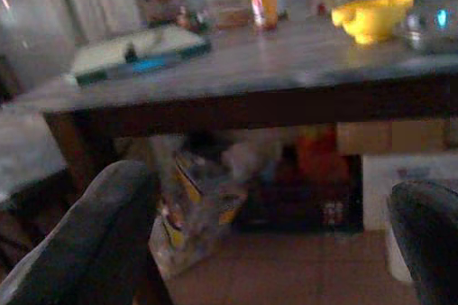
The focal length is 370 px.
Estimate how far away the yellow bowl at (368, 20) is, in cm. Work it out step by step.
True size ≈ 10.6 cm
Opposite edges: (336, 26), (405, 15)
Size in pixels = sqrt((405 - 336)^2 + (26 - 15)^2) = 70 px
Depth = focal length * true size / size in pixels = 370 * 10.6 / 70 = 56.0 cm
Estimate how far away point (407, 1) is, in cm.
56.6
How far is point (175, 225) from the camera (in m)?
1.147
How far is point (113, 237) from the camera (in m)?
0.070
